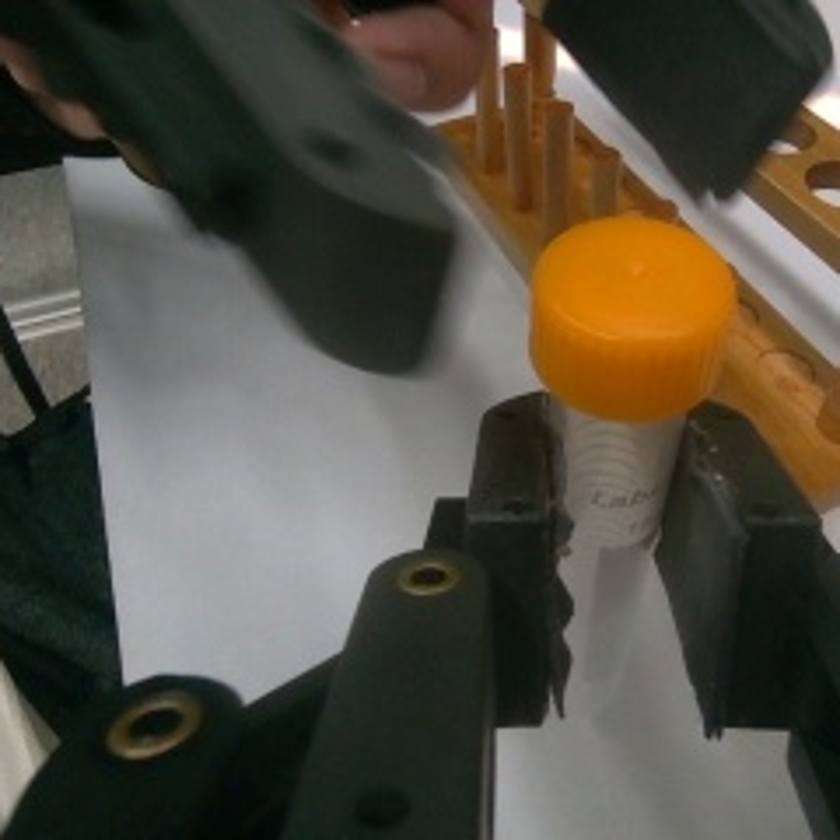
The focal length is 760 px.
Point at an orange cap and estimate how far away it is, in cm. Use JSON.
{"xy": [631, 288], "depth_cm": 6.3}
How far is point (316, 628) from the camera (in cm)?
21.2
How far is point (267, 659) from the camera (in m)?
0.207
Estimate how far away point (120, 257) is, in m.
0.316
